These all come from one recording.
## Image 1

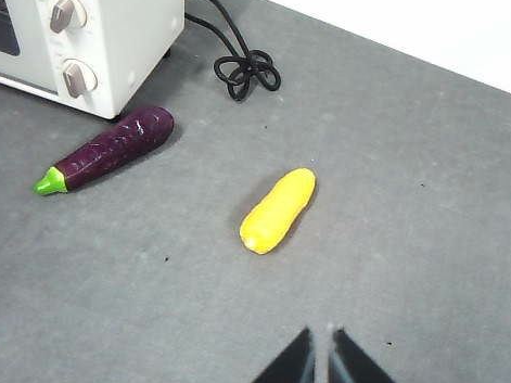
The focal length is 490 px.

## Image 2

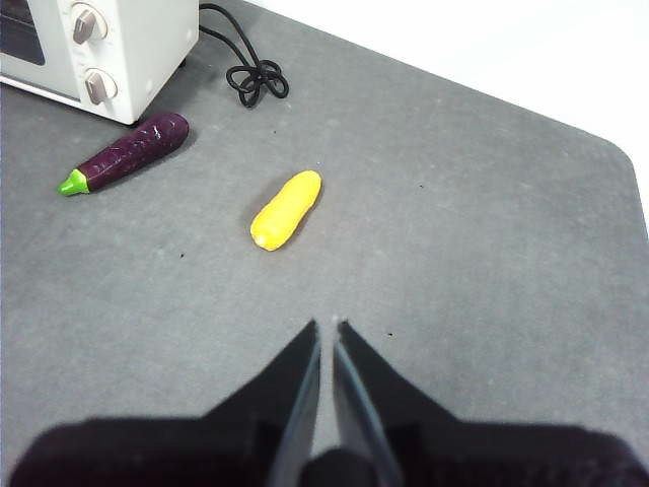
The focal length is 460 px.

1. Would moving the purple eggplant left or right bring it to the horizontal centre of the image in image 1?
Right
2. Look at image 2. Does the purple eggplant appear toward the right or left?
Left
